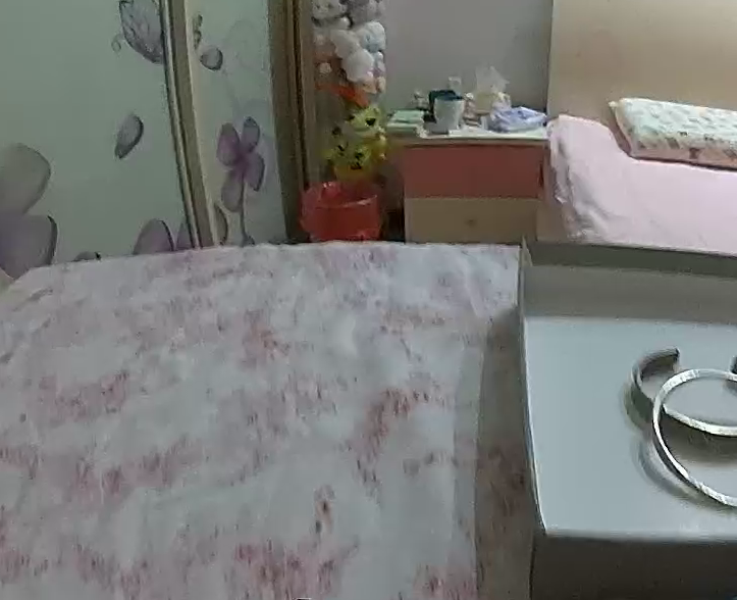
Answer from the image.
1. How far from the camera would you say the spot at (310, 87) is in cm?
It's about 213.3 centimeters away.
2. How much distance separates the camera from the spot at (283, 405) in cm?
Roughly 27.9 centimeters from the viewpoint.
3. How far apart are the spot at (345, 422) and the spot at (685, 429) in real space, point to point in cm?
Looks like 14.2 centimeters.
